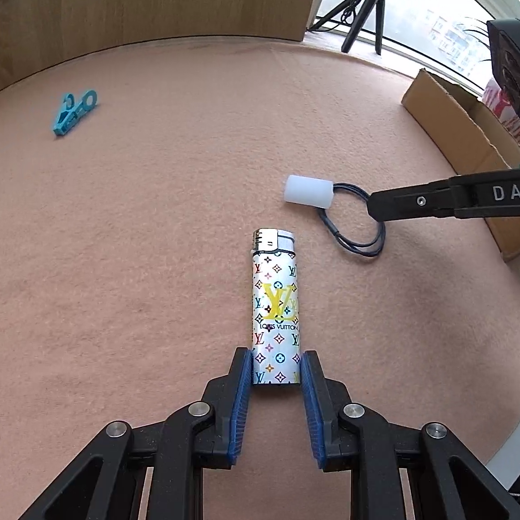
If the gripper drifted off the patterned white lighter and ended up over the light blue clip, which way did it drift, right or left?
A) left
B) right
A) left
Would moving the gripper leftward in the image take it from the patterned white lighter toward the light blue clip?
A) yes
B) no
A) yes
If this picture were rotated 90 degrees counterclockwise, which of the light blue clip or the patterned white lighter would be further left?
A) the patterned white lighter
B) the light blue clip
B) the light blue clip
